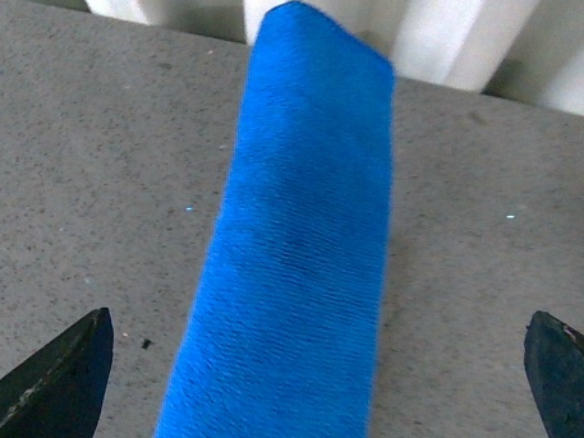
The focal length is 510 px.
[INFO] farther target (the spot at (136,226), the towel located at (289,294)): the spot at (136,226)
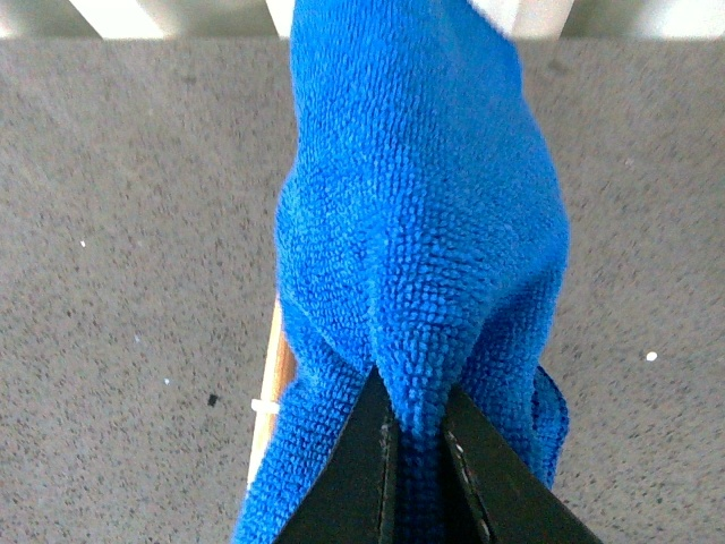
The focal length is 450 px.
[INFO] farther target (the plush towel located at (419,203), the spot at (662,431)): the spot at (662,431)
